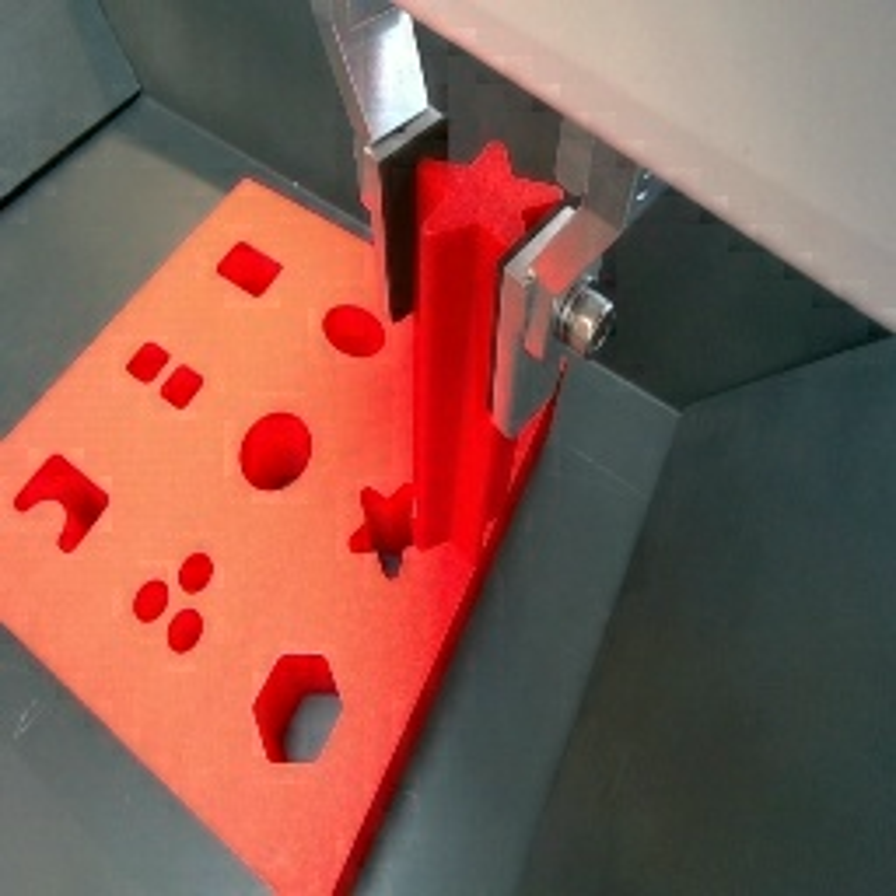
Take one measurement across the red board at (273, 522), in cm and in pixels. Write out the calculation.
Actual size: about 22.8 cm
Edge pixels: (96, 345), (433, 681)
Size in the image = sqrt((433 - 96)^2 + (681 - 345)^2) = 476 px
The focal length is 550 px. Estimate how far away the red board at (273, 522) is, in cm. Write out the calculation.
Depth = focal length * actual size / size in the image = 550 * 22.8 / 476 = 26.3 cm
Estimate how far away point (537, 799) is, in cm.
25.5
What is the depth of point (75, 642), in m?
0.232
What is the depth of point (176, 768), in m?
0.212
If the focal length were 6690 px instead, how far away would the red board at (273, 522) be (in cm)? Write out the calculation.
Depth = focal length * actual size / size in the image = 6690 * 22.8 / 476 = 320.4 cm
